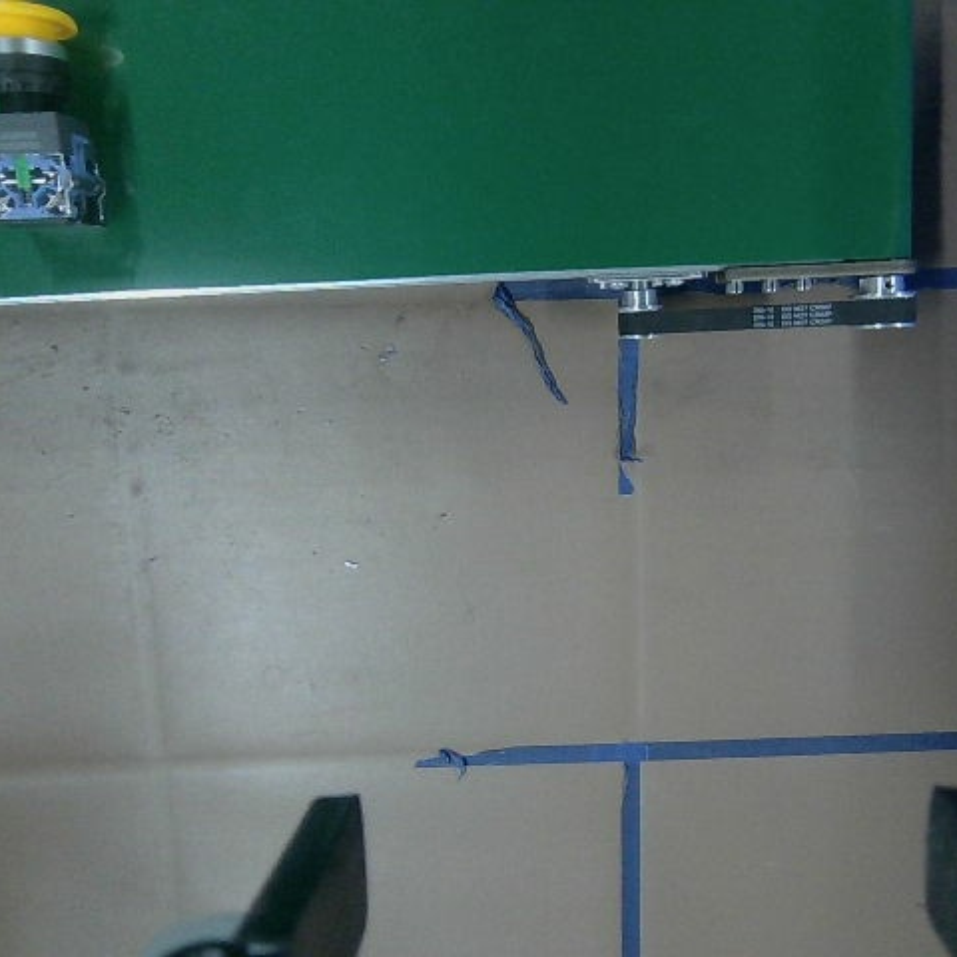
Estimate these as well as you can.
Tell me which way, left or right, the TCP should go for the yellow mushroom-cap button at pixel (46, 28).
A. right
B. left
B.
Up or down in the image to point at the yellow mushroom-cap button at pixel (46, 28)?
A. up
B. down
A.
